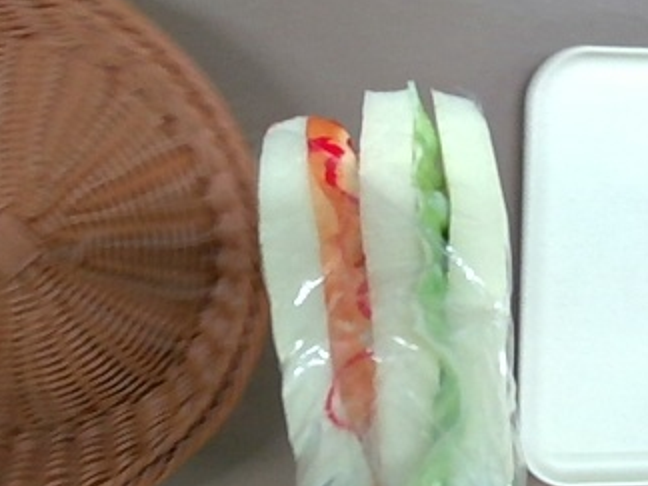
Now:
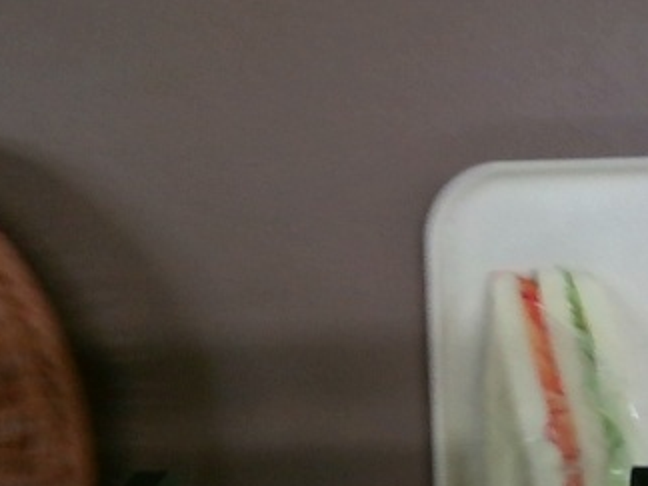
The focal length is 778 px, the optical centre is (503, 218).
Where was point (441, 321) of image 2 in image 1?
[533, 168]
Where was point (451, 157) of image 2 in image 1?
[548, 39]
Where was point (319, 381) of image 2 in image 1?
hidden
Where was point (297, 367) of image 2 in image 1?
hidden
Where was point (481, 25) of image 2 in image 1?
out of view
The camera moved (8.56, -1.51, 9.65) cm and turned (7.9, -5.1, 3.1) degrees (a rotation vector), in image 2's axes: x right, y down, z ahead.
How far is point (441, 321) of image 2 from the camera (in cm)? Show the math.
Match in image 1: (533, 168)
Lens distortion: small
Corrected for the turn = (533, 168) rotated by (-7.9, 5.1, -3.1) degrees = (603, 272)
Shift in x = 603 - 441 = 162 px
Pixels from centre = 603 - 503 = 100 px
Depth = (focal length · move right - pixels from centre · move ahead) / shift = (778 · 8.56 - 100 · 9.65) / 162 = (6659.68 - 965) / 162 = 5694.68 / 162 = 35.2 cm
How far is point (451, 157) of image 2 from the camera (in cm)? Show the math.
Match in image 1: (548, 39)
Lens distortion: small
Corrected for the turn = (548, 39) rotated by (-7.9, 5.1, -3.1) degrees = (610, 144)
Shift in x = 610 - 451 = 159 px
Pixels from centre = 610 - 503 = 107 px
Depth = (focal length · move right - pixels from centre · move ahead) / shift = (778 · 8.56 - 107 · 9.65) / 159 = (6659.68 - 1032.55) / 159 = 5627.13 / 159 = 35.4 cm
